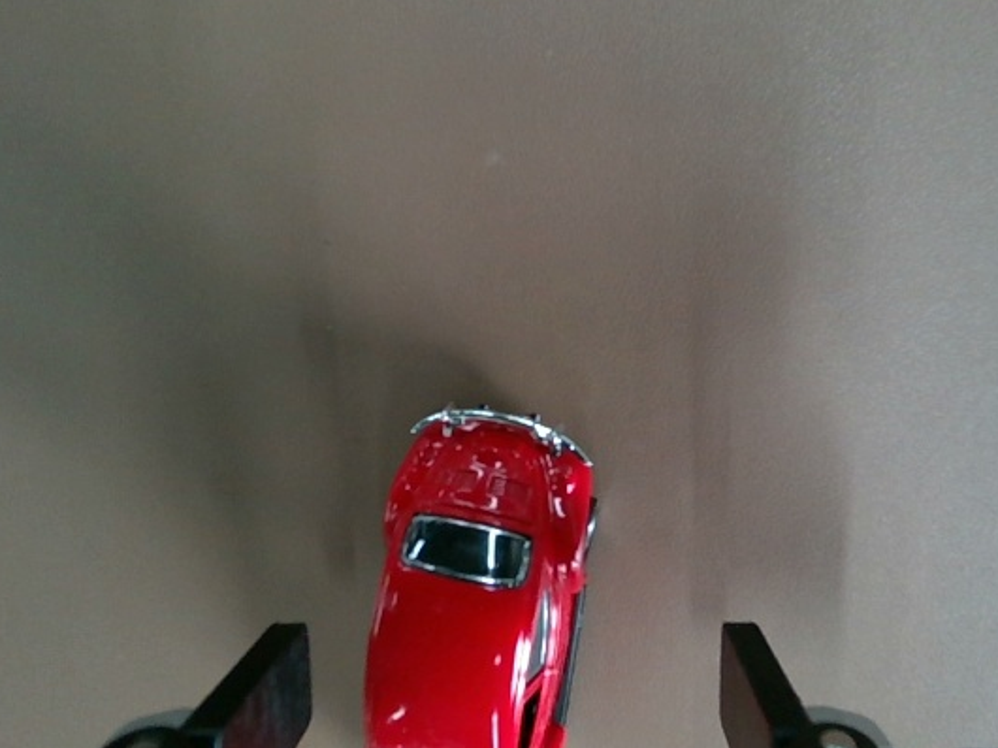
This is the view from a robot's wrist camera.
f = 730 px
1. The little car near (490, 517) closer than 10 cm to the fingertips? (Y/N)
Y
